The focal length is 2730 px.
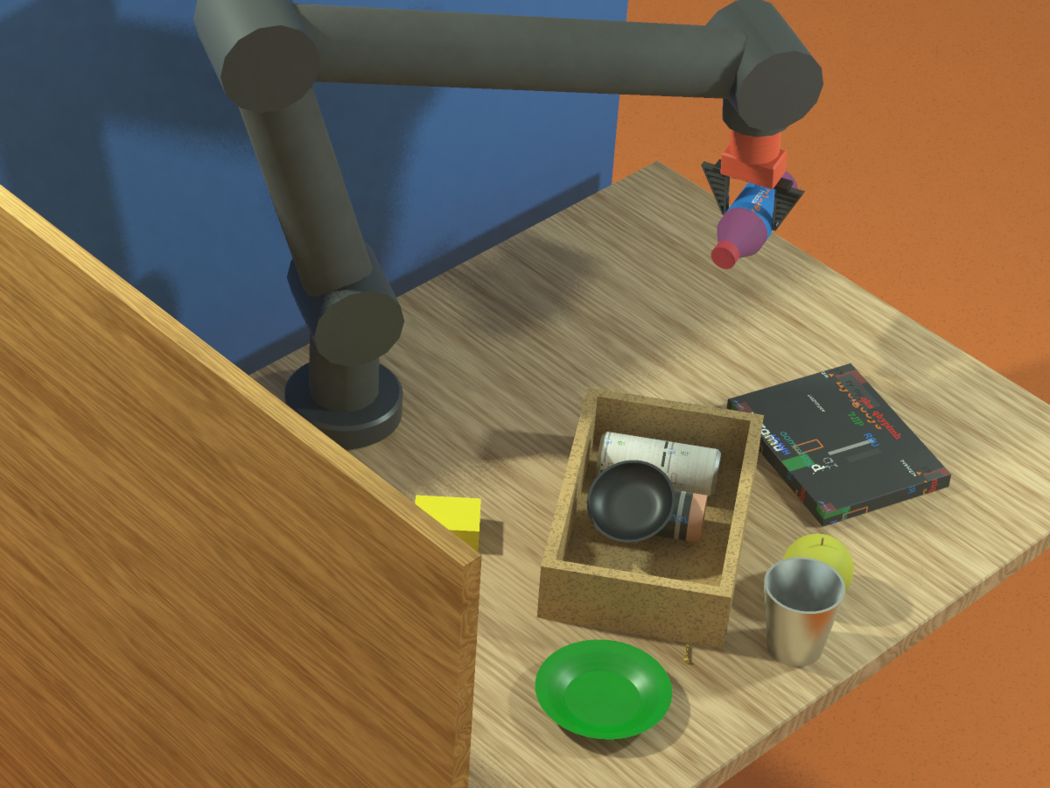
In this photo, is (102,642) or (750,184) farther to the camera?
(750,184)

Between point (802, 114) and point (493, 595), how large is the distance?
63.0cm

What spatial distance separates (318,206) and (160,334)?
0.516m

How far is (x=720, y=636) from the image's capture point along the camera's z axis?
9.381 ft

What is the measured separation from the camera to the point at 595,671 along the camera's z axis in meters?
2.828

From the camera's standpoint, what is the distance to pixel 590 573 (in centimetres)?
283.8

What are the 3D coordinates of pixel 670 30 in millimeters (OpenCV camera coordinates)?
(157, -391, 2933)

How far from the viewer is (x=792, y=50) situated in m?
2.940

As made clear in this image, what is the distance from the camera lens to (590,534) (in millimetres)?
2990

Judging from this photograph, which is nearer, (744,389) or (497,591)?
(497,591)

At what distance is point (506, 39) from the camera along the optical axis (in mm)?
2841

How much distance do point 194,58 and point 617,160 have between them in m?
1.831

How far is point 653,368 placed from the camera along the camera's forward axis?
126.85 inches

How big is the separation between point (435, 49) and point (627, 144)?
1978 mm

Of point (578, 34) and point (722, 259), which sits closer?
point (578, 34)

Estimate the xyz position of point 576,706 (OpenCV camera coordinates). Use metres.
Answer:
(0.052, 0.319, 2.789)

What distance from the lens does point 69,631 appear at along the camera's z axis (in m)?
2.809
